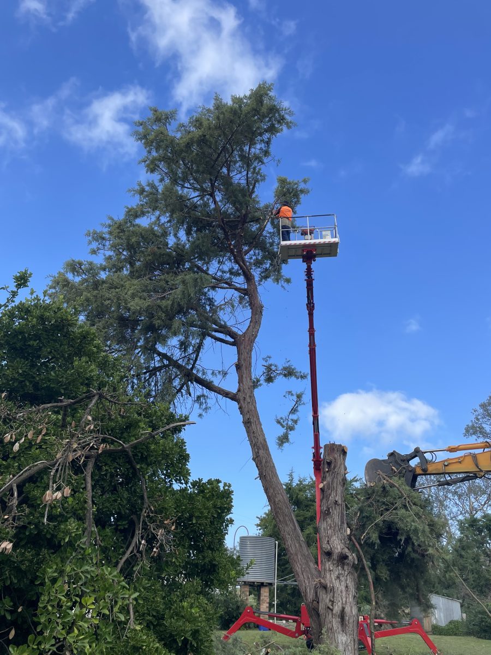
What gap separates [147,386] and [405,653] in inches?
375

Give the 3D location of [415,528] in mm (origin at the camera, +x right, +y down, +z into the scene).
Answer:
(4610, 5436, 14047)

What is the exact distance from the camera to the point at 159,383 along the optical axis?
13344mm

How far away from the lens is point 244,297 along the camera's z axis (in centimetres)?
1460

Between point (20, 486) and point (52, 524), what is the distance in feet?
3.01

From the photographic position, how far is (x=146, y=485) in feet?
24.1

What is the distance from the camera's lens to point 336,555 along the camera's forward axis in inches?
356

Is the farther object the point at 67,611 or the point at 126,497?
the point at 126,497

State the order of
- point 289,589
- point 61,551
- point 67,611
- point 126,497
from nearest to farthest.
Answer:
point 67,611 → point 61,551 → point 126,497 → point 289,589

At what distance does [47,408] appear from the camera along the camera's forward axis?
547 centimetres

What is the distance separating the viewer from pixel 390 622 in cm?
1413

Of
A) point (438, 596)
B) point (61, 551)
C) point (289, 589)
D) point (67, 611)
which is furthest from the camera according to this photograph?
point (438, 596)

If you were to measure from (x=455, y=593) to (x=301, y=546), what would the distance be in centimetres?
3112

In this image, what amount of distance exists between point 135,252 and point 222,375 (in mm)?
4220

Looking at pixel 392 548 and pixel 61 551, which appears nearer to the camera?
pixel 61 551

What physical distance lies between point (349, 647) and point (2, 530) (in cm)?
644

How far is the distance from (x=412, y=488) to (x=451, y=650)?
220 inches

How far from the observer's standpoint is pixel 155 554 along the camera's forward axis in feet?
19.1

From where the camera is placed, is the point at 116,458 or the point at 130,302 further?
the point at 130,302

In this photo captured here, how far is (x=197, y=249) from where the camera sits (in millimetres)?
13734

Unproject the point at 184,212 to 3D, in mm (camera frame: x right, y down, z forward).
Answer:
(-1649, -3085, 13953)

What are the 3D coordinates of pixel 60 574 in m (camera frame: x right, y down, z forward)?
(-1.86, 2.47, 5.20)

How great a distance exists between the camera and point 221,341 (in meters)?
14.0
